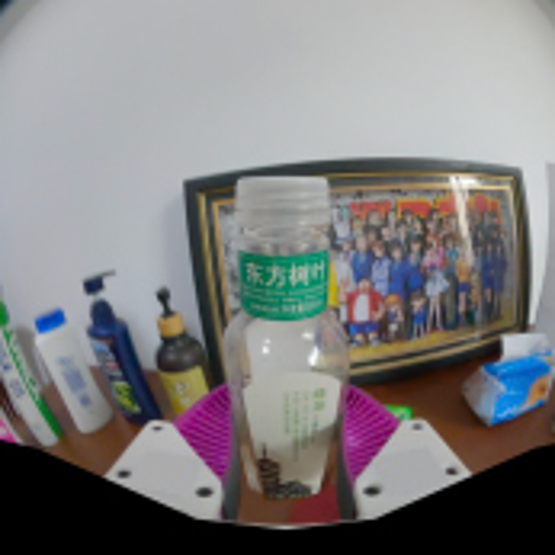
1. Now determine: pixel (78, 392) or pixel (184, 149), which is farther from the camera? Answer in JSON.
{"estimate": "pixel (184, 149)"}
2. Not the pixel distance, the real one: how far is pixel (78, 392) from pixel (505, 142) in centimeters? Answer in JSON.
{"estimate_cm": 93.0}
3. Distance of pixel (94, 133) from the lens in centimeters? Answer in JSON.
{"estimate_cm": 40.9}
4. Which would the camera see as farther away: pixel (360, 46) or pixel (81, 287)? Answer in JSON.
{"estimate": "pixel (81, 287)"}
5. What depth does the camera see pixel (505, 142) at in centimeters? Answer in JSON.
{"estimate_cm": 39.4}
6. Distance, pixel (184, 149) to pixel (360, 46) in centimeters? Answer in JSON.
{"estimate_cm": 38.4}
